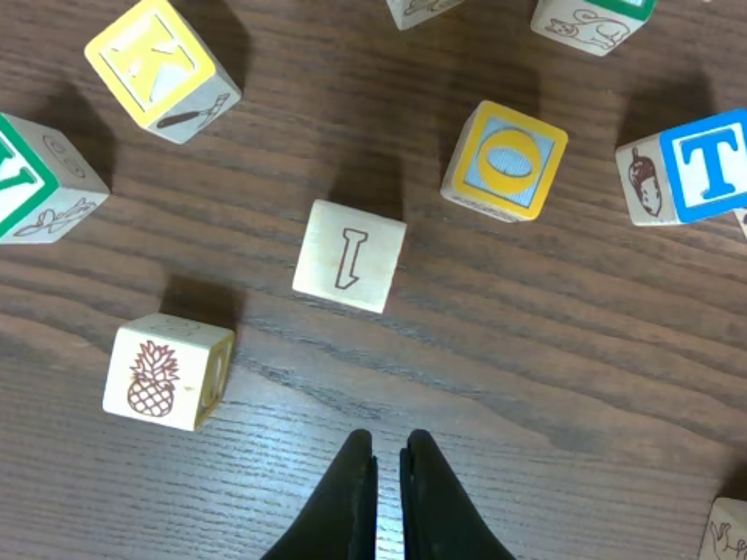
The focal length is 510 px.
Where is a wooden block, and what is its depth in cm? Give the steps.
Location: (168, 371)
Edge pixels: (111, 357), (224, 383)
Apparent size = sqrt((224 - 111)**2 + (383 - 357)**2) = 116 px
Actual size ~ 3.9 cm
Distance from the camera = focal length * actual size / apparent size = 510 * 3.9 / 116 = 17.1 cm
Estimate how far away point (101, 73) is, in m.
0.15
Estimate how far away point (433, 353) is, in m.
0.19
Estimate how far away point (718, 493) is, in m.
0.20
